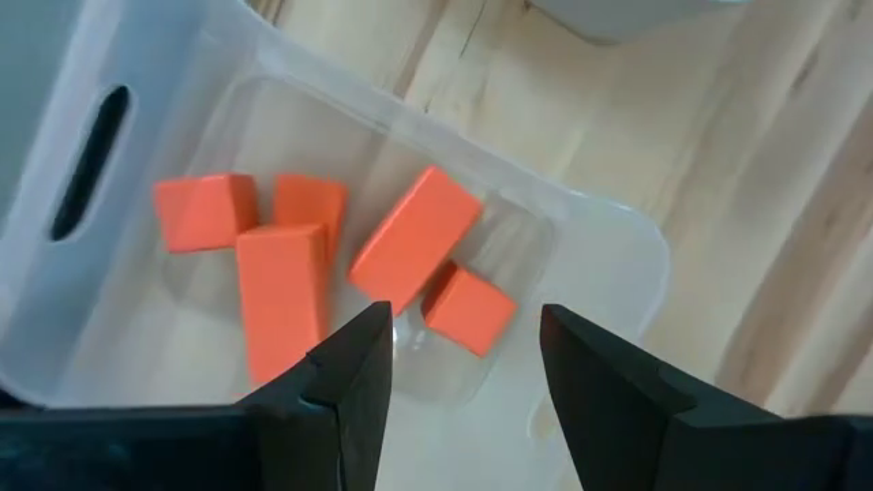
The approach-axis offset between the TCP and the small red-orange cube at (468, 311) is 0.08 m.
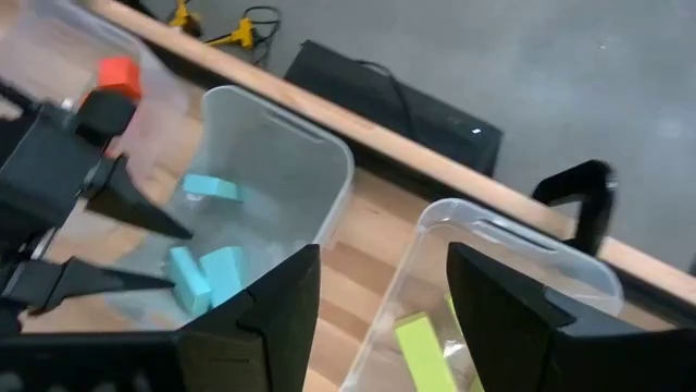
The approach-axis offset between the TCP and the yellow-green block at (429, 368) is 0.12 m.
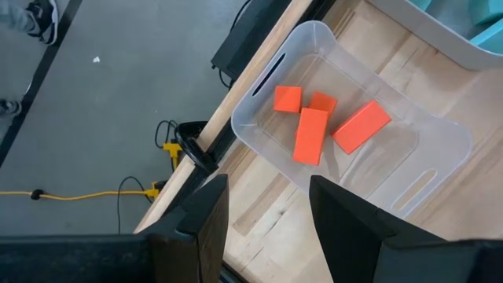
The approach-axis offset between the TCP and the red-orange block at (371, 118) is 0.17 m.
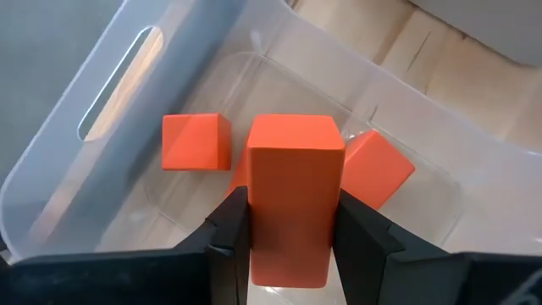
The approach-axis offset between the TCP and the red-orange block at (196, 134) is 0.04 m.
